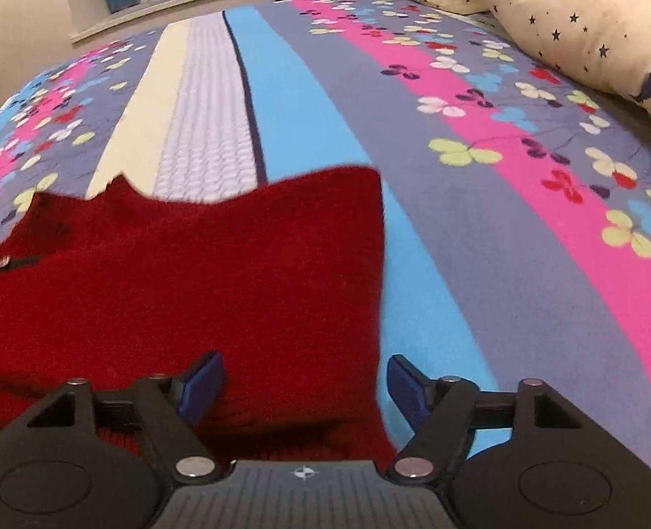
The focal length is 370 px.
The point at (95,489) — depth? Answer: Depth: 1.7 inches.
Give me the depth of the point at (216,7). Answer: Maybe 55.9 inches.
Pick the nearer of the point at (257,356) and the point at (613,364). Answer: The point at (257,356), it seems.
